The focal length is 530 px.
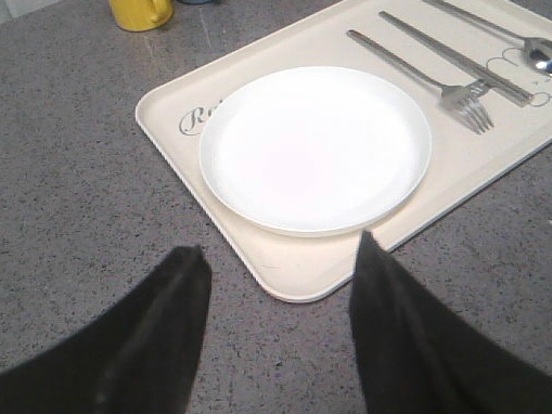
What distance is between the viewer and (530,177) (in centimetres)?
39.9

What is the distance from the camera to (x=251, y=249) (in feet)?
1.251

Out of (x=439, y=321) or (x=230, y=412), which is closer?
(x=439, y=321)

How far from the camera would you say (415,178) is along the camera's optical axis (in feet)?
1.283

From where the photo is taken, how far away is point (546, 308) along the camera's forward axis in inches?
13.22

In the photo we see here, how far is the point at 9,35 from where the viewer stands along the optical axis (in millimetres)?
608

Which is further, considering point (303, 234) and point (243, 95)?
point (243, 95)

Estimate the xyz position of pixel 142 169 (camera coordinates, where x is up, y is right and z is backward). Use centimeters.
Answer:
(3.2, -11.2, -44.8)

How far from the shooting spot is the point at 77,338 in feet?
0.264

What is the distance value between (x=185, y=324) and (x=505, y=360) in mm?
58

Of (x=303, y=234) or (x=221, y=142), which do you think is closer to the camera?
(x=303, y=234)

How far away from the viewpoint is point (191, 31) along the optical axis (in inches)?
22.48

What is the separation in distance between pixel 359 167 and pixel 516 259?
128mm

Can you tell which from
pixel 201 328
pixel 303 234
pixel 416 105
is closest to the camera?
pixel 201 328

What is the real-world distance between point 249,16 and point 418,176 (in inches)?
11.77

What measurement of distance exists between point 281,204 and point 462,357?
323 millimetres

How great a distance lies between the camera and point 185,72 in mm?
526

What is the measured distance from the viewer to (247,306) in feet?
1.176

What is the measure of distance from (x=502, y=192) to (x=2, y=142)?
1.414 feet

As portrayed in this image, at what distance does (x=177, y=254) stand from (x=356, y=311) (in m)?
0.043

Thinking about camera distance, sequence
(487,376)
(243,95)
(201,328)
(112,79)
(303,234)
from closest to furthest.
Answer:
(487,376), (201,328), (303,234), (243,95), (112,79)

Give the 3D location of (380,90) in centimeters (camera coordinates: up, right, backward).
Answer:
(10.0, 9.0, -45.2)

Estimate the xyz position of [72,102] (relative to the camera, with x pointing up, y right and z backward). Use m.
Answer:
(0.102, -0.198, -0.515)
